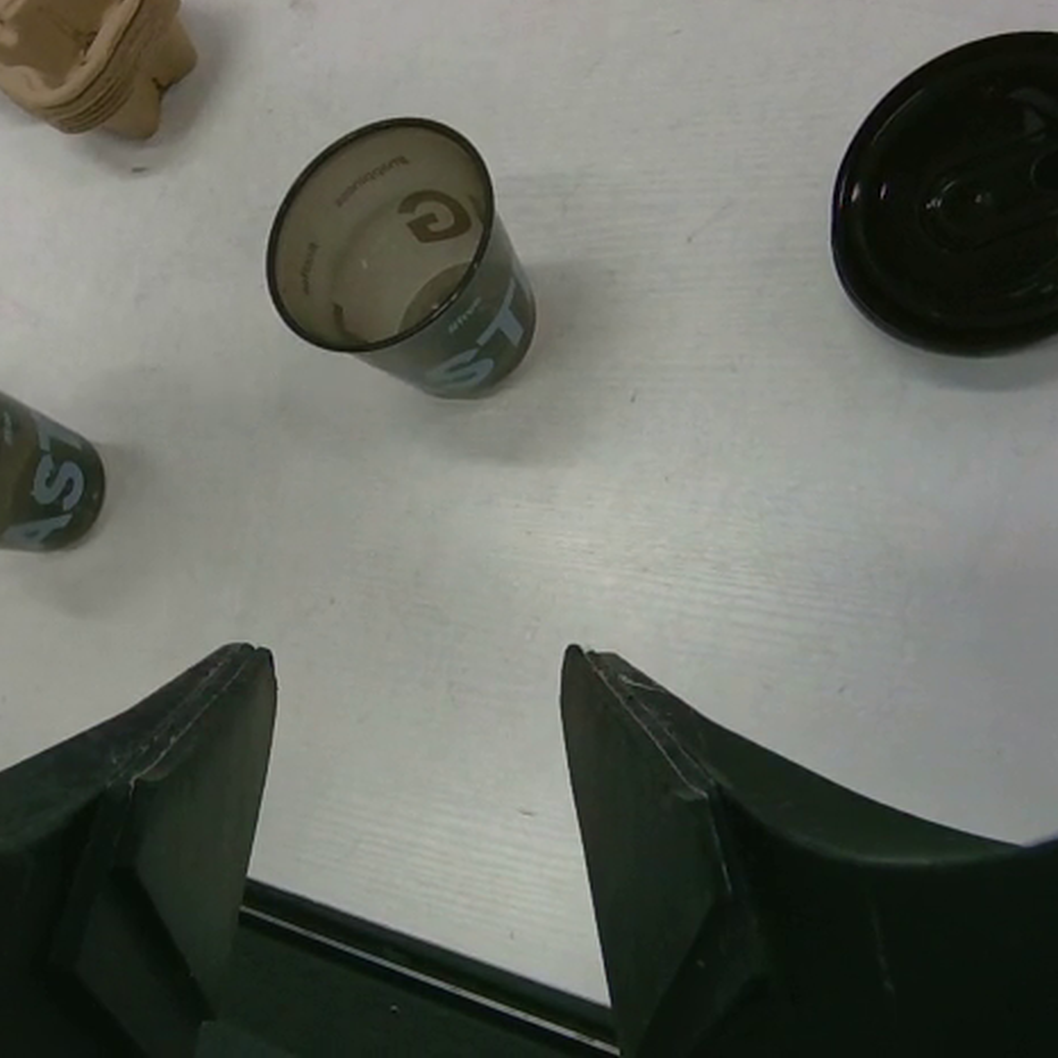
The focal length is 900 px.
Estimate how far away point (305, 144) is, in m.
0.459
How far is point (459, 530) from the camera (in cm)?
37.3
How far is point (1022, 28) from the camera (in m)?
0.322
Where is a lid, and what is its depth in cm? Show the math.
Pixel: (991, 216)
Opposite edges: (991, 39), (991, 353)
Size in pixels = 353 - 39 = 314 px
Actual size ~ 9.1 cm
Depth = focal length * actual size / size in pixels = 900 * 9.1 / 314 = 26.1 cm
